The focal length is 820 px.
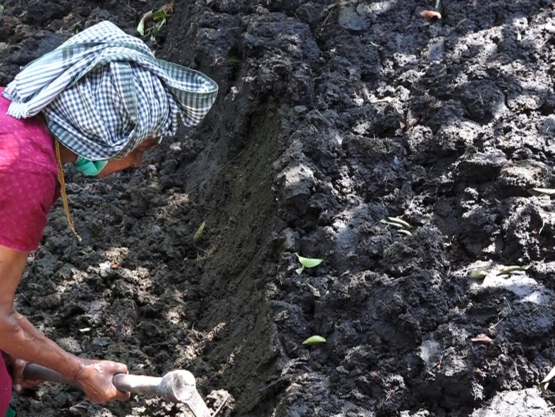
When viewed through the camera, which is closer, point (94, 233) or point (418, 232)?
point (418, 232)

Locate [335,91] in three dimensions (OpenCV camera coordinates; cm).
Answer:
(26, -53, 369)

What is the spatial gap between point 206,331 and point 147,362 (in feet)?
0.97

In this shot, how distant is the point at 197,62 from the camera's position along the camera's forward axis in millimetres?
4316

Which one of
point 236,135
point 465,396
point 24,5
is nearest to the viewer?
point 465,396

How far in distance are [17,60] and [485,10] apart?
8.58 ft

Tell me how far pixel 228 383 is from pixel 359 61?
164 cm

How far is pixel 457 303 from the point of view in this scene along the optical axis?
9.17 feet

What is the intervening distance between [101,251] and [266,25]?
54.3 inches

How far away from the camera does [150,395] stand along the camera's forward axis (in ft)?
8.71

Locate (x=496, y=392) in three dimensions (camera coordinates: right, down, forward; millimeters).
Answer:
(675, 569, 2538)

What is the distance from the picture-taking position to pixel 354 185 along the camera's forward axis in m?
3.33

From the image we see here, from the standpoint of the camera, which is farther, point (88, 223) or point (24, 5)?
point (24, 5)

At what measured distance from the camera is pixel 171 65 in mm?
2498

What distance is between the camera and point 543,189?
304cm

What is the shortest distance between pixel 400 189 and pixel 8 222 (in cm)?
166

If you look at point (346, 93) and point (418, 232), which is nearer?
point (418, 232)

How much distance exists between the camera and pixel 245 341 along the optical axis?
3.14 m

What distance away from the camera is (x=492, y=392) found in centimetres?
255

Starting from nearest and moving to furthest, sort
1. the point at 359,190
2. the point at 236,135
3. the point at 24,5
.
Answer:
the point at 359,190 < the point at 236,135 < the point at 24,5

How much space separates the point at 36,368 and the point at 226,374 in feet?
2.35

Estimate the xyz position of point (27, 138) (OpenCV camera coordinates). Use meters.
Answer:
(-0.69, -0.19, 2.25)

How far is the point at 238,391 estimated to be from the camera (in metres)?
3.02
